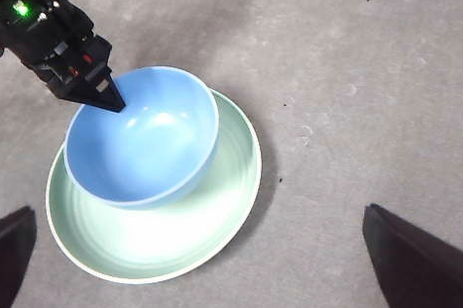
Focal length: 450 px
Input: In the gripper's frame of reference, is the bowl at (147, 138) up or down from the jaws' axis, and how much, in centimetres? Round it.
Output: 10 cm down
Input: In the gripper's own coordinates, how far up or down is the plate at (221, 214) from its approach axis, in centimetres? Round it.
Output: 15 cm down
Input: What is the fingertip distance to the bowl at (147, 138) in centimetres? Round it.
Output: 30 cm
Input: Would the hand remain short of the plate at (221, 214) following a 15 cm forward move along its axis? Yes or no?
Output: yes
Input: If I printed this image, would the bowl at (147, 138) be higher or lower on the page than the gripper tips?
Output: higher
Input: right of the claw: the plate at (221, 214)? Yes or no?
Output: yes
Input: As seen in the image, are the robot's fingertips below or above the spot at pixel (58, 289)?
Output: above
